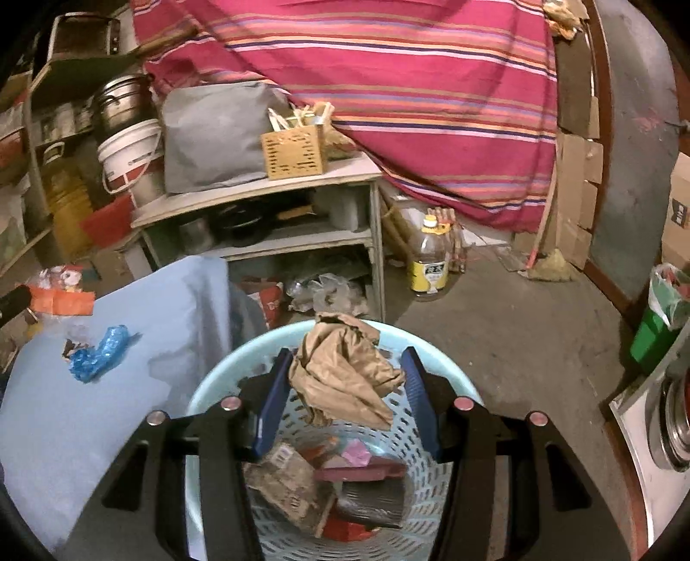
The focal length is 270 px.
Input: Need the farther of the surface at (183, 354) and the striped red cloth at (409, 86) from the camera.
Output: striped red cloth at (409, 86)
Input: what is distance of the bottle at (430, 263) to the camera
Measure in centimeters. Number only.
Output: 92.9
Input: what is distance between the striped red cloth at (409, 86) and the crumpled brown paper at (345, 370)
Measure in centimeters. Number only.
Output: 100.6
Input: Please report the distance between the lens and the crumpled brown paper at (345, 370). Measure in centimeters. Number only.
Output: 9.9
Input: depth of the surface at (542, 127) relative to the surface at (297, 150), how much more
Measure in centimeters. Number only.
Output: 21.9
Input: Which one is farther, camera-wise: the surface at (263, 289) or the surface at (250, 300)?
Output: surface at (263, 289)
